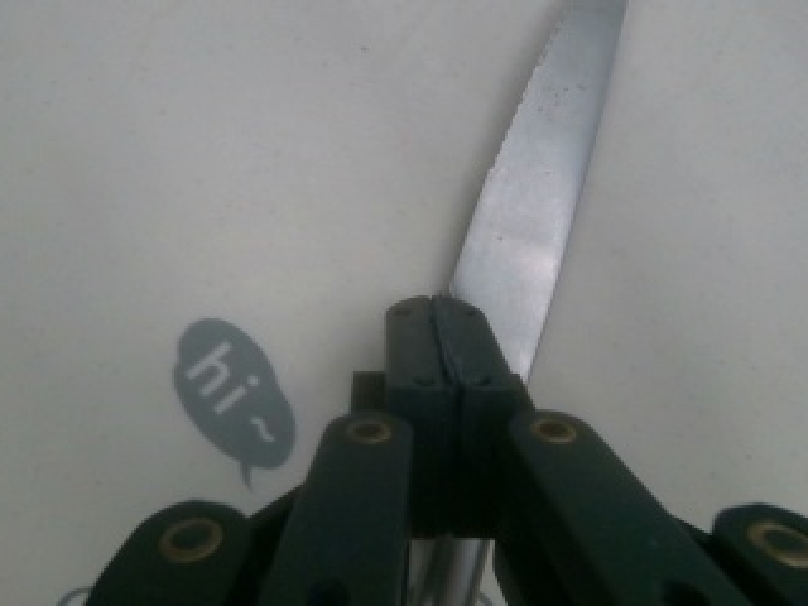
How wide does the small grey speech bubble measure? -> 2 cm
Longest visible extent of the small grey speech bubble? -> 3 cm
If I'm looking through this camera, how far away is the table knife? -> 10 cm
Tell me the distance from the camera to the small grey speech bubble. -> 11 cm
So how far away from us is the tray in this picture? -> 11 cm
